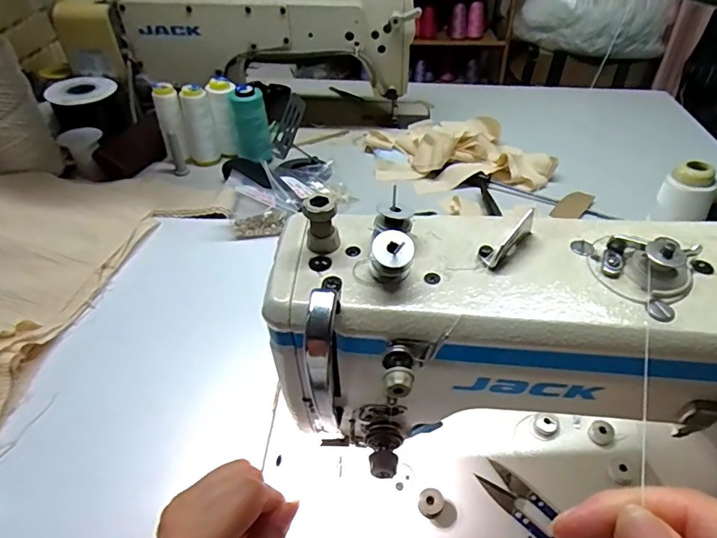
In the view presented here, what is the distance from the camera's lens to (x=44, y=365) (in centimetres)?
50.9

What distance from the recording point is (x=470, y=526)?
0.364m

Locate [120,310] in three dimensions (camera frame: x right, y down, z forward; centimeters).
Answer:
(-25.8, 4.7, 56.7)

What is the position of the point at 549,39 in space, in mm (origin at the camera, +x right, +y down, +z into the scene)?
(561, -668, 1403)

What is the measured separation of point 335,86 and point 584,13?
0.825 metres

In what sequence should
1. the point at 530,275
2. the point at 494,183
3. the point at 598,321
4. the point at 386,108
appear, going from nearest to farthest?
1. the point at 598,321
2. the point at 530,275
3. the point at 494,183
4. the point at 386,108

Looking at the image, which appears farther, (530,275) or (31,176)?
(31,176)

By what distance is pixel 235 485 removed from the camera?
1.030 feet

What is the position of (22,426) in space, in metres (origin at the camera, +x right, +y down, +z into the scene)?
(-0.296, 0.142, 0.465)

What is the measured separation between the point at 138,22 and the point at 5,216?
365mm

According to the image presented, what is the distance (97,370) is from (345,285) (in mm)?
391

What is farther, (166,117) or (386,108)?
(386,108)

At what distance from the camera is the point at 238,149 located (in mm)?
779

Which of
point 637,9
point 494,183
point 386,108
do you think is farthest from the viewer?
point 637,9

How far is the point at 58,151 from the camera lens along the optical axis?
31.56 inches

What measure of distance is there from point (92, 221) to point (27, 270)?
0.098 m

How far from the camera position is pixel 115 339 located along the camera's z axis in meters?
0.548

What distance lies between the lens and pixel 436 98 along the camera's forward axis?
0.956 metres

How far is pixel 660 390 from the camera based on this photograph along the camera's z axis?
236 mm

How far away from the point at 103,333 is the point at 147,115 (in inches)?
17.22

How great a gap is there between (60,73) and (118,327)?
588mm

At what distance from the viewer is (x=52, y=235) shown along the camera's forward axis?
67.7 cm

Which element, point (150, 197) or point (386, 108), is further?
point (386, 108)
